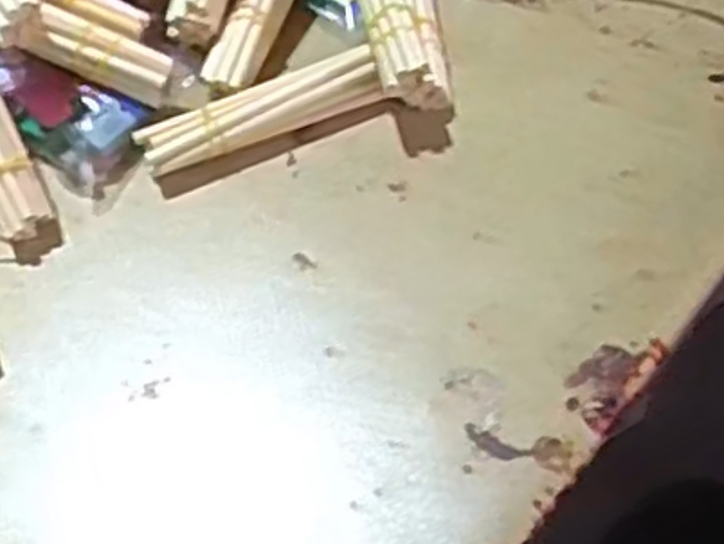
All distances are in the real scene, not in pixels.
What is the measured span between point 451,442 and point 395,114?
0.457ft

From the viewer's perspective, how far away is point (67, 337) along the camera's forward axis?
1.291 ft

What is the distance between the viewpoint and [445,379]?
378 mm

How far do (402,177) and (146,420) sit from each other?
0.437 feet

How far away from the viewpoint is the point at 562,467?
36.0 cm

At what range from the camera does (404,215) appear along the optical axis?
41.4 centimetres

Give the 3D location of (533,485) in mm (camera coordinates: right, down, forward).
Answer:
(56, 69, 358)

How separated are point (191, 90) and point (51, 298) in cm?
10.0

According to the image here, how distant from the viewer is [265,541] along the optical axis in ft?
1.165

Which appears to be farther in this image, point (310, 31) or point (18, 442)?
point (310, 31)

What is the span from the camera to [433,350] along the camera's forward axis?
1.261 feet

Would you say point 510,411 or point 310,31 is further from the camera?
point 310,31

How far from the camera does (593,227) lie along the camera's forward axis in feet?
1.336

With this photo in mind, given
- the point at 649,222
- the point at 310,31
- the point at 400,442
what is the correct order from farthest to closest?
the point at 310,31 > the point at 649,222 > the point at 400,442

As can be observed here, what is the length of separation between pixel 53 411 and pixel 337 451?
0.099 metres

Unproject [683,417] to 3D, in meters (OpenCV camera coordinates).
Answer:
(0.300, 0.135, 1.026)

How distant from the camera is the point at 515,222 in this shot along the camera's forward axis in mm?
409

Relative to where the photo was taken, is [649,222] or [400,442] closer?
[400,442]

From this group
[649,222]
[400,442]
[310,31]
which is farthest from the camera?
[310,31]

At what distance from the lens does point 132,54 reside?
41.7cm

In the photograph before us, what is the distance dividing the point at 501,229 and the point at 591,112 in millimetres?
65

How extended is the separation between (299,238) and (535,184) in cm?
9.3

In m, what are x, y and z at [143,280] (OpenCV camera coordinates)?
(-0.081, 0.003, 0.406)
